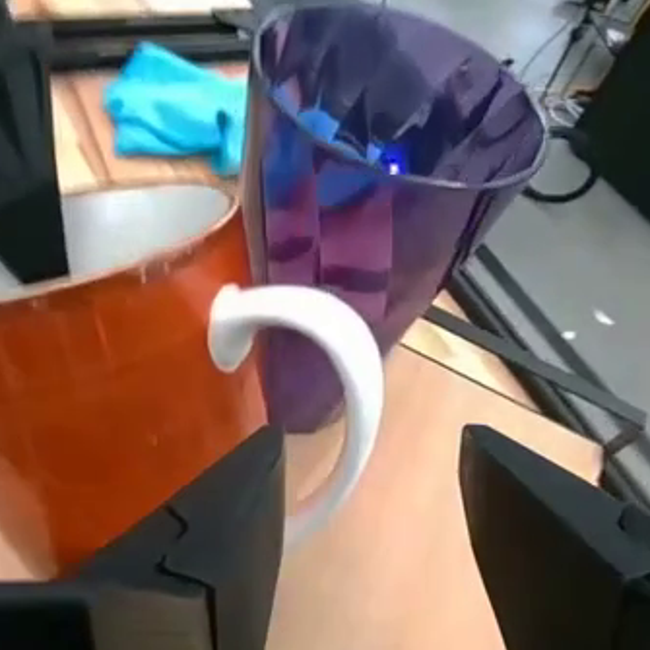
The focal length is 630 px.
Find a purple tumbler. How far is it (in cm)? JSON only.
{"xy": [394, 123], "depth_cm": 22.6}
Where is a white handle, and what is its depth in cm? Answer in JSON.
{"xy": [303, 309], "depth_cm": 14.9}
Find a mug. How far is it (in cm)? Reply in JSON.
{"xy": [80, 373], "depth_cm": 14.0}
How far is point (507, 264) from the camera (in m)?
2.00
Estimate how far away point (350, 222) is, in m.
0.17
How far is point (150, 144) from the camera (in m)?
0.58
